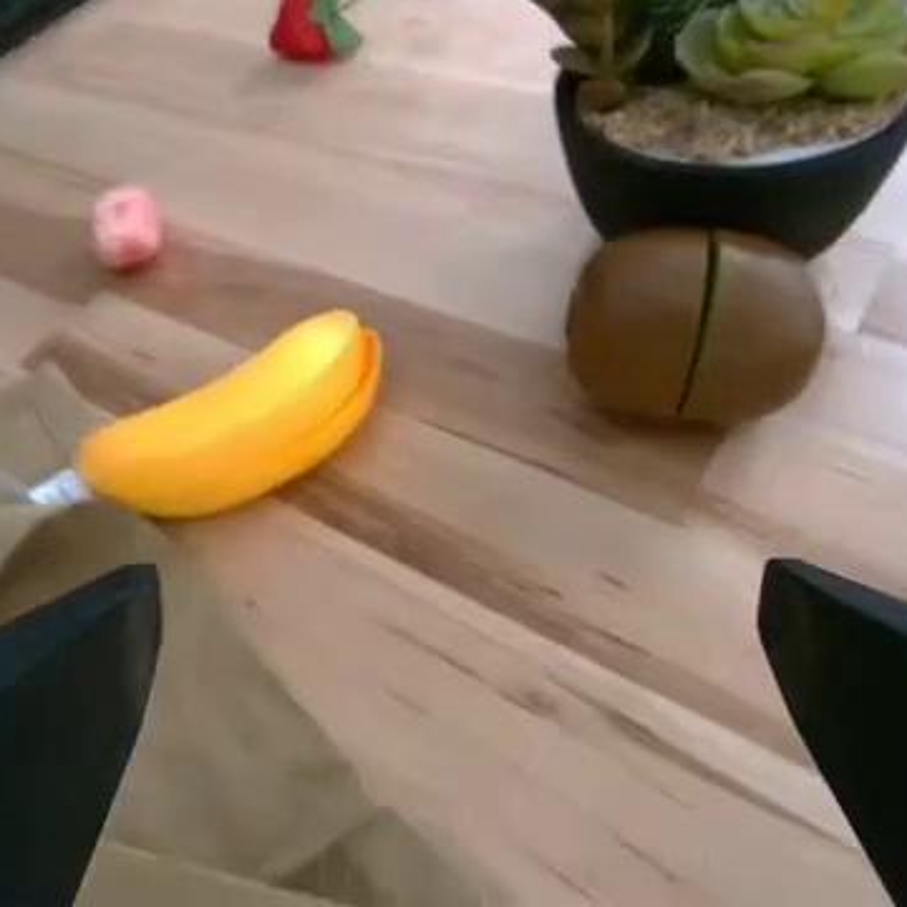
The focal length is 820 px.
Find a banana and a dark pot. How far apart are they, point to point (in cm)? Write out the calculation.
Banana: pixel (190, 457), depth: about 22.1 cm
Dark pot: pixel (794, 202), depth: about 21.3 cm
Gap across the image: about 17.3 cm
Depth gap = 22.1 - 21.3 = 0.8 cm
Distance = sqrt(gap across the image^2 + depth gap^2) = sqrt(17.3^2 + 0.8^2) = 17.3 cm
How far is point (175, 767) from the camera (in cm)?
19.1
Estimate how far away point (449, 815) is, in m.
0.18
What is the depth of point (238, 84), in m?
0.40
